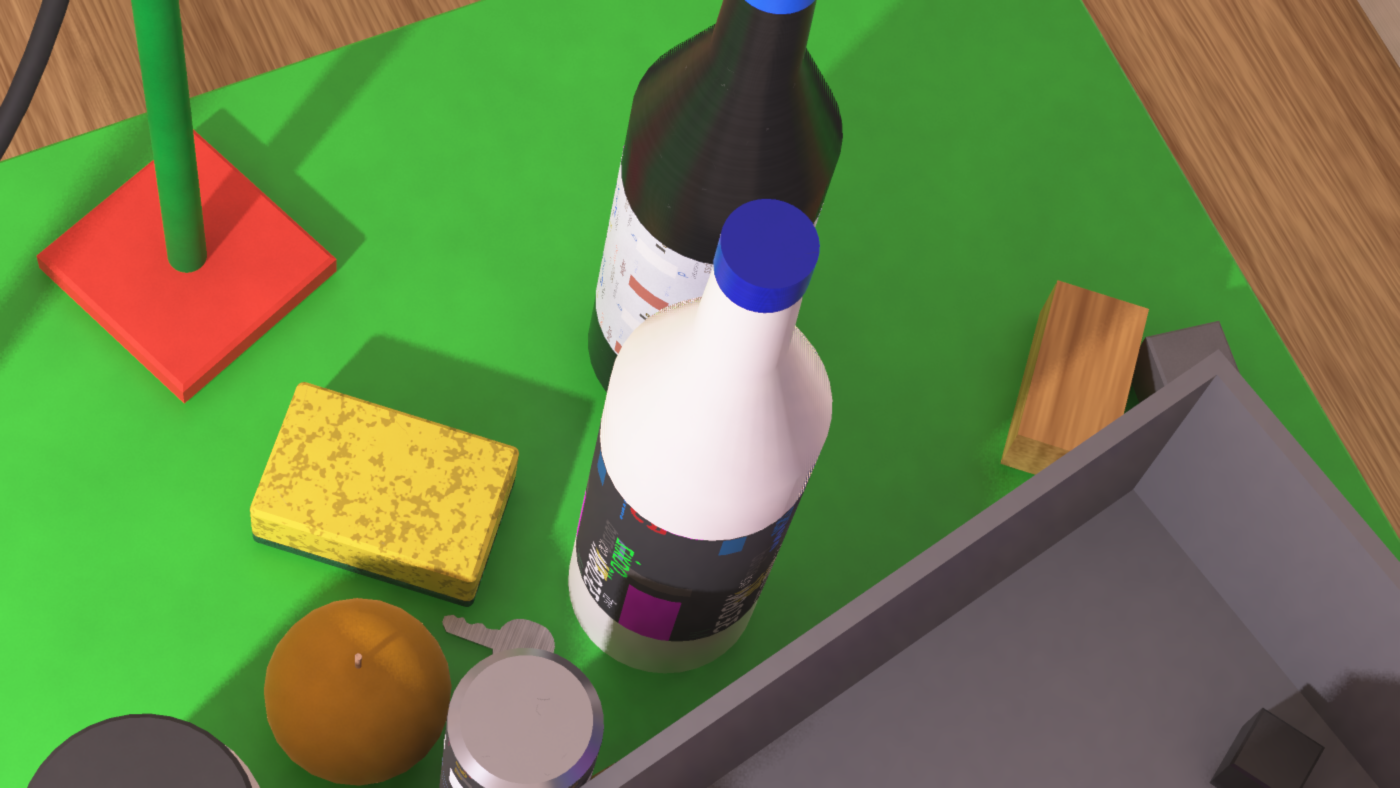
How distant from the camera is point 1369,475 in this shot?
1987mm

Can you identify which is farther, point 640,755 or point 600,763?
point 600,763

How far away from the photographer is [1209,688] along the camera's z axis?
1066 mm

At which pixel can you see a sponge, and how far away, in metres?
(384, 494), 1.028 metres

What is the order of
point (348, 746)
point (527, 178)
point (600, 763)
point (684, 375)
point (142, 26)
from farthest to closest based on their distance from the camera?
point (527, 178) > point (600, 763) > point (348, 746) > point (142, 26) > point (684, 375)

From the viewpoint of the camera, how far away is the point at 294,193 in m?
1.112

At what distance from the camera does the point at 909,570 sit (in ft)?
3.098

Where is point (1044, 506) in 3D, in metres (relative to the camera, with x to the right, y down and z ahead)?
(0.129, 0.042, 0.987)

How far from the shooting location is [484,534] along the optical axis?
40.41 inches

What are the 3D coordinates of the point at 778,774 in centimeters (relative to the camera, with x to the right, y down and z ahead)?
(3.1, 14.8, 103.0)

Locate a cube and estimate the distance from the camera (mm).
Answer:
(1268, 755), 1027 mm

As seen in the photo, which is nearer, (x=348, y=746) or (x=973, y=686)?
(x=348, y=746)

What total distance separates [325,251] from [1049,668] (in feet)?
1.117

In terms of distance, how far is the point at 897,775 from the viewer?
1035 millimetres

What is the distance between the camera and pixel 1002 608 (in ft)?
3.506

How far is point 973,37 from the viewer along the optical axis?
1.184 metres

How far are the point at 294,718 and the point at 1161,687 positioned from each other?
348 millimetres

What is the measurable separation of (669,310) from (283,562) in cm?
24.3

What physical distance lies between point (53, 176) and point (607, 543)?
312mm
